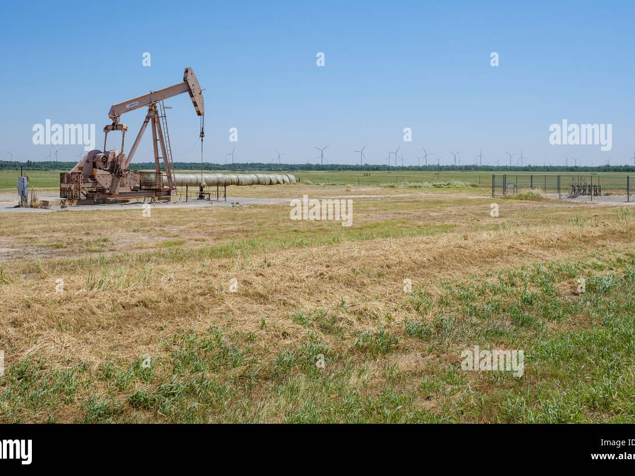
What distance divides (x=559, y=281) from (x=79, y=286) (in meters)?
9.84

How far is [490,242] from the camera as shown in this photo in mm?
15380

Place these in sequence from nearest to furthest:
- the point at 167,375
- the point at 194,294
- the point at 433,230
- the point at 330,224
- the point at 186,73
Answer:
1. the point at 167,375
2. the point at 194,294
3. the point at 433,230
4. the point at 330,224
5. the point at 186,73

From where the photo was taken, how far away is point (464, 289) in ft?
35.9

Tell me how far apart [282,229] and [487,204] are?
20.8 meters

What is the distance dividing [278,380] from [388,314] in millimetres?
2947

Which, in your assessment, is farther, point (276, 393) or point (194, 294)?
point (194, 294)

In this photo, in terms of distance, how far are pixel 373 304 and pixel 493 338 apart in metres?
2.15

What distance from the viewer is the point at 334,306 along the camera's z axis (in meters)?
9.38

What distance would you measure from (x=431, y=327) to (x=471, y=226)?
15921mm

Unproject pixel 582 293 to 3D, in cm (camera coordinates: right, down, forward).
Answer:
(543, 114, 1110)

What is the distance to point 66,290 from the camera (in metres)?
8.85

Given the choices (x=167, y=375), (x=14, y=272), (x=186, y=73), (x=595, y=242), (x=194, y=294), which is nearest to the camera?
(x=167, y=375)

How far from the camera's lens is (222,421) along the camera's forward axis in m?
5.42

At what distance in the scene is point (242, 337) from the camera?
790cm

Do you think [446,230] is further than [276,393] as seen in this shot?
Yes

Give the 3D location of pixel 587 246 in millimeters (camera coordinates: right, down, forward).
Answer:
(8048, 259, 16116)

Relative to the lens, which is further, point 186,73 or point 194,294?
point 186,73

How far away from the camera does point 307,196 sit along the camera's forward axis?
4863 cm

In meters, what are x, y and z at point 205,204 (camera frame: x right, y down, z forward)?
(-7.62, -2.25, 37.02)

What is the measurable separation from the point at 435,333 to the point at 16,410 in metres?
5.76

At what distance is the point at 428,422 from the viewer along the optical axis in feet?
17.5
